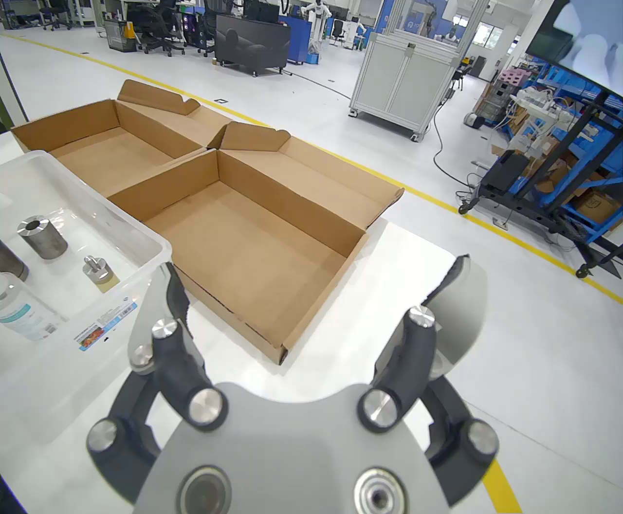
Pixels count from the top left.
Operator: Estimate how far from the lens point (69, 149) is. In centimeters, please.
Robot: 46.6
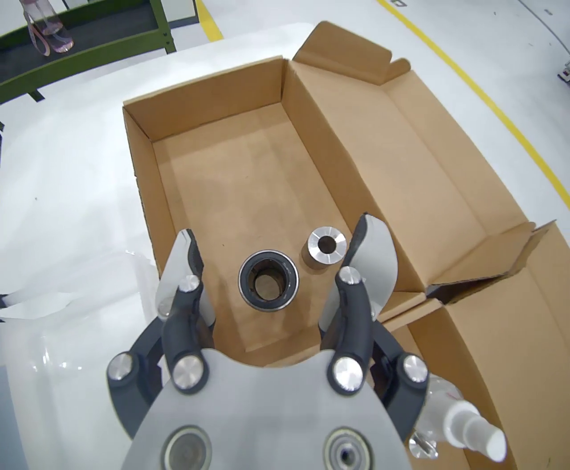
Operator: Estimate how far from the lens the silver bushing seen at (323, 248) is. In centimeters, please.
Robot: 21.6
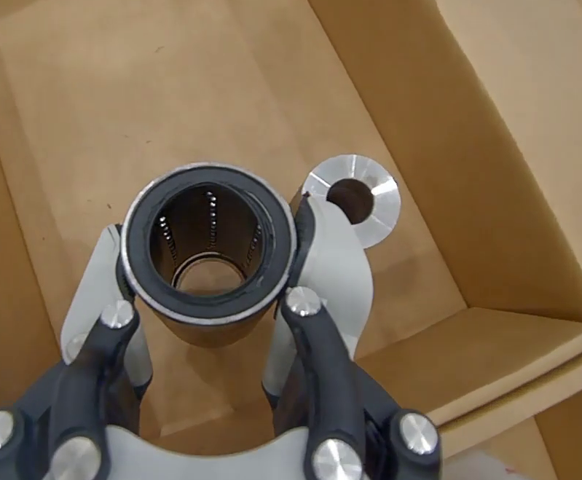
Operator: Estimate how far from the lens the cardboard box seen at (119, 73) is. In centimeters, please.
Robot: 18.1
